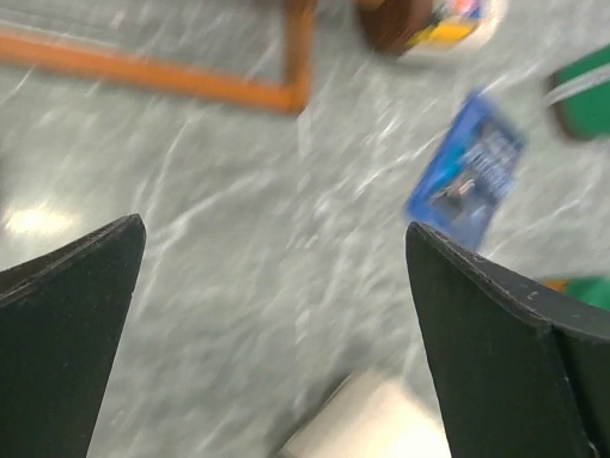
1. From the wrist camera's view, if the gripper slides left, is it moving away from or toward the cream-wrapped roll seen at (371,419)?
away from
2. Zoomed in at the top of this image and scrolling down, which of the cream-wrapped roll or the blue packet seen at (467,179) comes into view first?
the blue packet
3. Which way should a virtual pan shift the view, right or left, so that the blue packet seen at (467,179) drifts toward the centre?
right
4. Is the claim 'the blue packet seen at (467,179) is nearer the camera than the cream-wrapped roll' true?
no
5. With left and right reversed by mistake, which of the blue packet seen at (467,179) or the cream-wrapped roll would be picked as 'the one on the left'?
the blue packet
